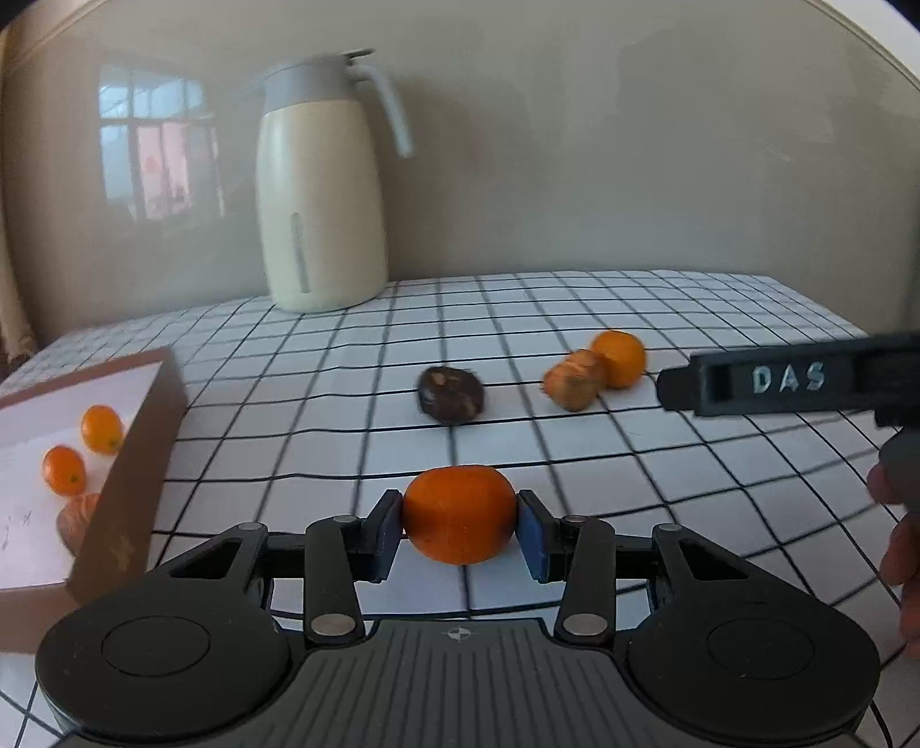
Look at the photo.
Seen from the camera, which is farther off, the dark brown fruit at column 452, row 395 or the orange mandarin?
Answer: The dark brown fruit is more distant.
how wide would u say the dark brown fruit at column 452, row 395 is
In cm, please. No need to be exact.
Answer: Maybe 4 cm.
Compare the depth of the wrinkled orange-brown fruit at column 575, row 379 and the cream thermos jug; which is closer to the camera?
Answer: The wrinkled orange-brown fruit sits closer.
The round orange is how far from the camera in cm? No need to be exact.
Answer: Its depth is about 25 cm.
